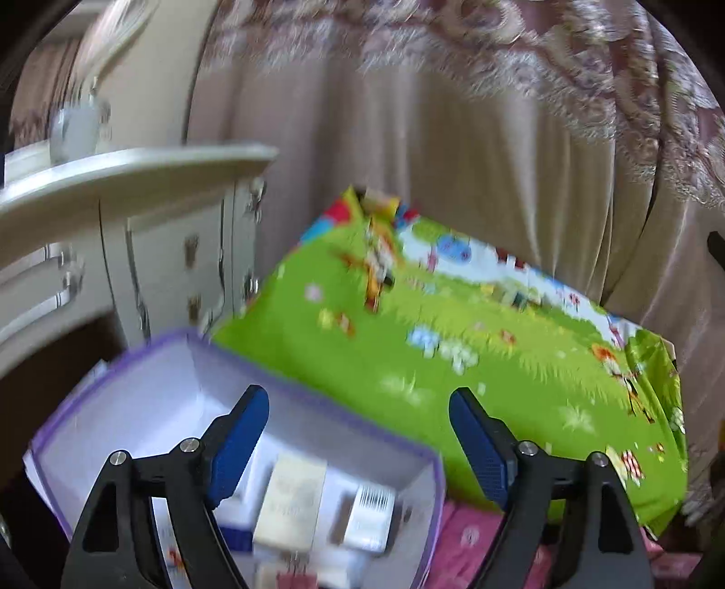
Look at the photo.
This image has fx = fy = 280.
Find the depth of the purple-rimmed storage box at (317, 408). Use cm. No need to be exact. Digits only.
23
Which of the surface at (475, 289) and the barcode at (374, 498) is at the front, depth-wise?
barcode at (374, 498)
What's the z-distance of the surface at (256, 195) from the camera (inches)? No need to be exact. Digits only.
19
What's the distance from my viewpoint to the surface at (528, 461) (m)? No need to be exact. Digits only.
0.06
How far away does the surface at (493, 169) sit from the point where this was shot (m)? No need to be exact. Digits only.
0.56
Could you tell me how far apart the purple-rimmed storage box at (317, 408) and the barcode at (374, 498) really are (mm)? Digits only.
108
